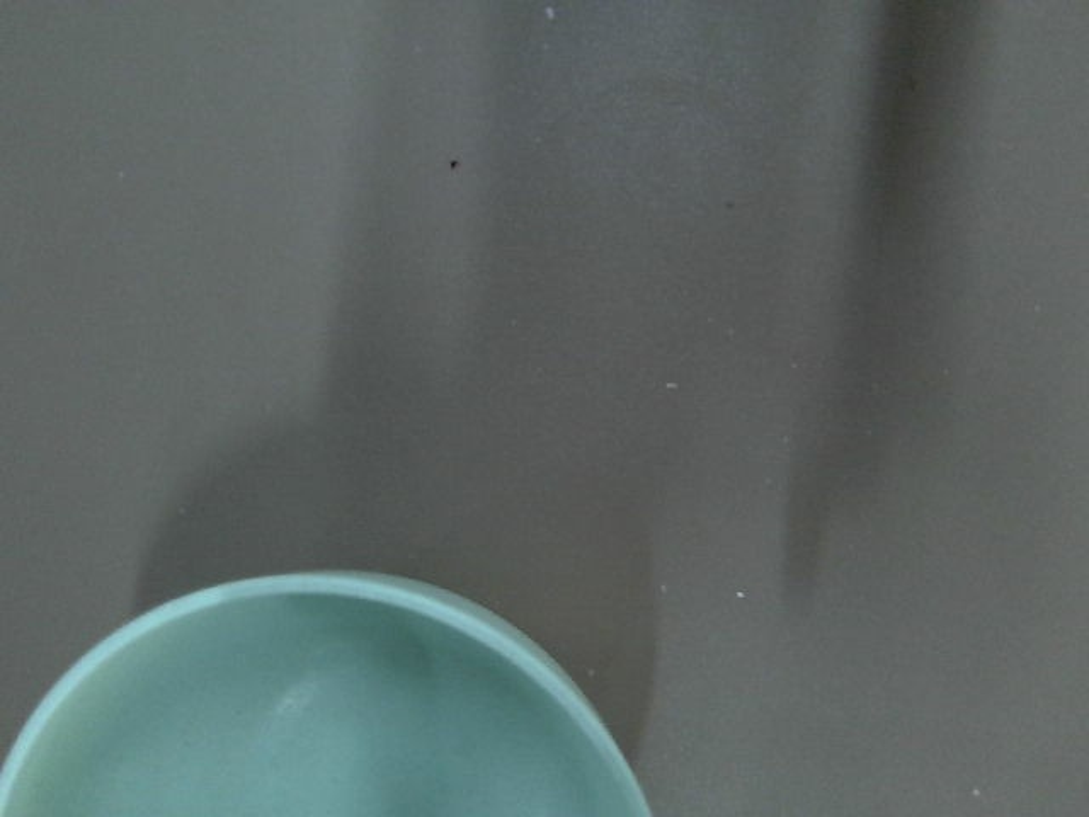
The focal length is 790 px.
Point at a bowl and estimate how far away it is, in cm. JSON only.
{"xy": [303, 693], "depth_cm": 20.0}
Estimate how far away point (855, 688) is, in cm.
19.6
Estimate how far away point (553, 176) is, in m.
0.194
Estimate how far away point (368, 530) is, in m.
0.201
